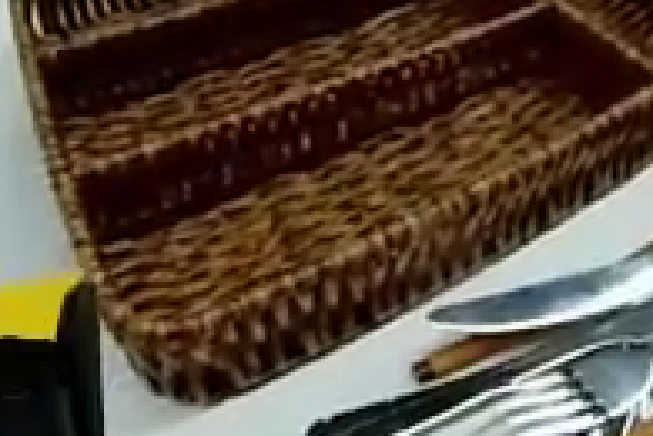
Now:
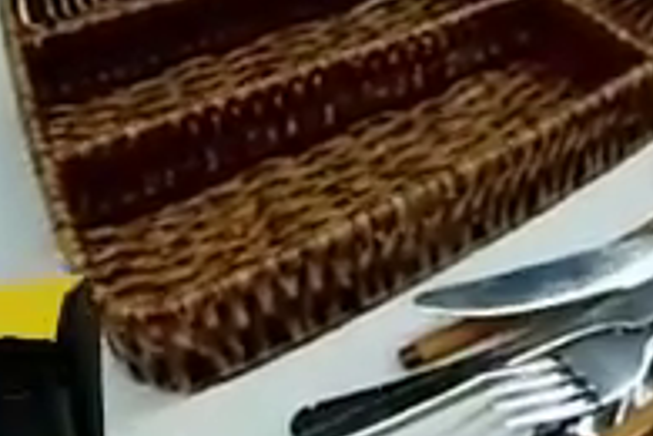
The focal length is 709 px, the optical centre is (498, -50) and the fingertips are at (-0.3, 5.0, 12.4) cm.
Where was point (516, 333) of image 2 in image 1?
[527, 348]
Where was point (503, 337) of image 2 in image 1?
[514, 351]
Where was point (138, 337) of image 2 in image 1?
[158, 351]
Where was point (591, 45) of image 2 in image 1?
[600, 62]
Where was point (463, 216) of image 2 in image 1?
[475, 232]
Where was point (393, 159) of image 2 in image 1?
[405, 175]
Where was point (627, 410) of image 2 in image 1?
[633, 424]
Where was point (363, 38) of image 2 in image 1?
[375, 54]
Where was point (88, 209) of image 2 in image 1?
[106, 225]
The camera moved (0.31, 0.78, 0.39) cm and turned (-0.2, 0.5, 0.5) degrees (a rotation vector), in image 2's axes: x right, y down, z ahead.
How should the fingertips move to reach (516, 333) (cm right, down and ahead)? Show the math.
Same point in image 1: (527, 348)
Lens distortion: too large to triangulate
Estimated depth ≈ 22.8 cm
Right of the camera ≈ 0.7 cm
Down from the camera ≈ 13.7 cm
Offset = (right, down, depth) - fingertips = (0.7, 13.7, 22.8) - (-0.3, 5.0, 12.4) = (1.0, 8.7, 10.4) cm
Between the fingers? no
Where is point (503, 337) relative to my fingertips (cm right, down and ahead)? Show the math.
Same point in image 1: (514, 351)
Lens distortion: too large to triangulate
Estimated depth ≈ 22.6 cm
Right of the camera ≈ 0.2 cm
Down from the camera ≈ 13.7 cm
Offset = (right, down, depth) - fingertips = (0.2, 13.7, 22.6) - (-0.3, 5.0, 12.4) = (0.5, 8.7, 10.2) cm
Between the fingers? no
